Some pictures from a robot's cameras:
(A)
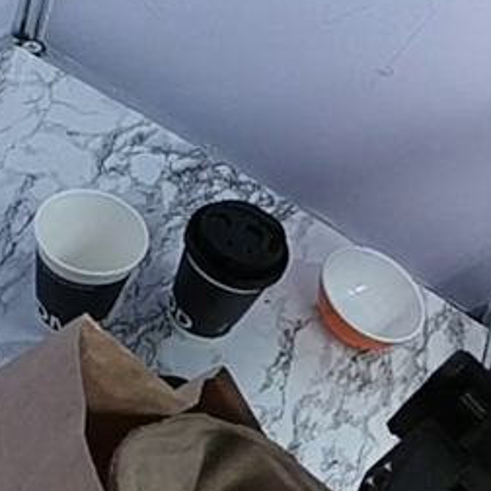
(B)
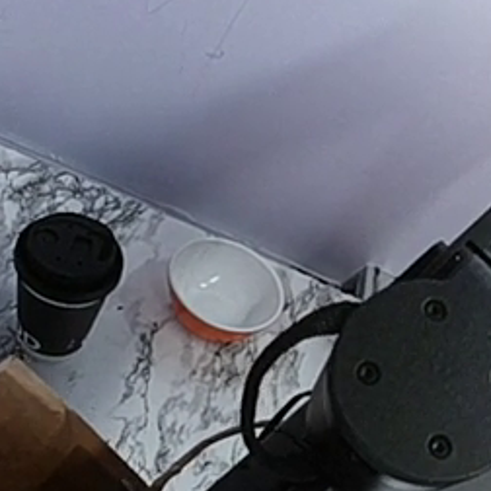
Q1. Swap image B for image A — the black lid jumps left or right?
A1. right

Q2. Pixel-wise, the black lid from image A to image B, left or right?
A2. left

